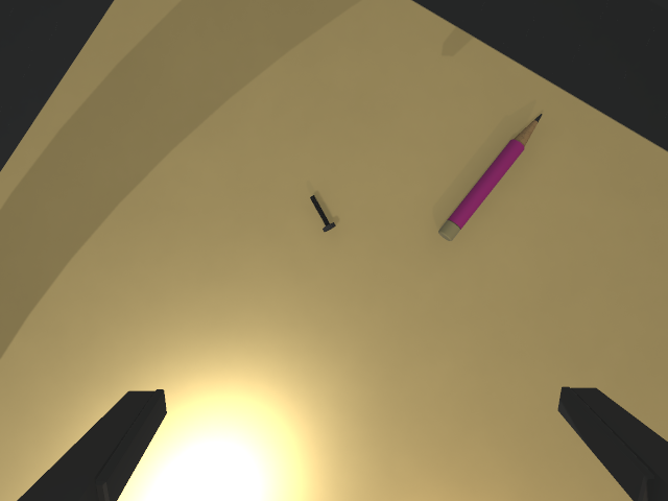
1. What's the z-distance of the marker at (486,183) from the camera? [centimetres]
36.5 centimetres
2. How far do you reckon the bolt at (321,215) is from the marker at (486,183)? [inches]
5.8 inches
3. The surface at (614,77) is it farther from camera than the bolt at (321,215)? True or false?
true
